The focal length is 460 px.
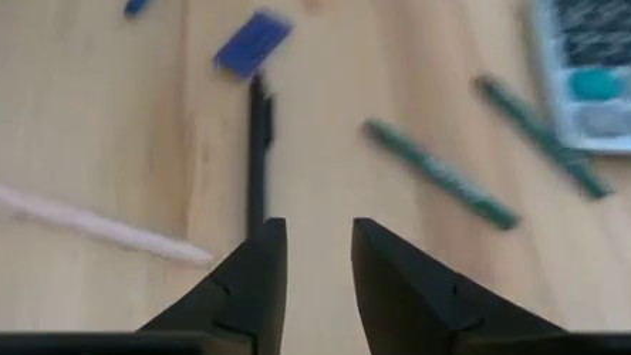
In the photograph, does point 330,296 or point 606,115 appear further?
point 606,115

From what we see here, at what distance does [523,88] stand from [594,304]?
0.386ft

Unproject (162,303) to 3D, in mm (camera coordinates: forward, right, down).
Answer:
(199, -67, 55)

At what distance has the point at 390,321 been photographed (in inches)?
3.32

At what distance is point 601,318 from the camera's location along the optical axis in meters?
0.21

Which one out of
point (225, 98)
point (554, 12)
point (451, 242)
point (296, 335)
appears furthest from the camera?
point (554, 12)

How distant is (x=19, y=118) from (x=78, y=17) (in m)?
0.07

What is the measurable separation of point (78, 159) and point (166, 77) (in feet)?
0.21

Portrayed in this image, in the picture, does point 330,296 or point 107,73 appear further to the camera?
point 107,73

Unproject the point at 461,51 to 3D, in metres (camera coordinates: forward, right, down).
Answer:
(0.272, 0.085, -0.074)

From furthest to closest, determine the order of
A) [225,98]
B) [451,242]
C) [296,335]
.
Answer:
[225,98], [451,242], [296,335]

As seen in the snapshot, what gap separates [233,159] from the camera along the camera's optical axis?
0.756 feet

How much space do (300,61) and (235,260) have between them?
7.75 inches

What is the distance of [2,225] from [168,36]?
133 mm

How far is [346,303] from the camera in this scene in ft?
0.68

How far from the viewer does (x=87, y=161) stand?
8.78 inches

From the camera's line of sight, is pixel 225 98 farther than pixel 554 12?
No

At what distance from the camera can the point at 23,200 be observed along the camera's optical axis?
0.21 m

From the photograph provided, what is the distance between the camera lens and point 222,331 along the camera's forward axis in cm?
5.7

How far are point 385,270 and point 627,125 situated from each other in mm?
215

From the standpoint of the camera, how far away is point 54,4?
0.26 m

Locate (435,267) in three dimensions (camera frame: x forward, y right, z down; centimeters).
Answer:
(8.1, 2.0, 1.5)

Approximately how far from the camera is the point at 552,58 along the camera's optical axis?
0.26 m
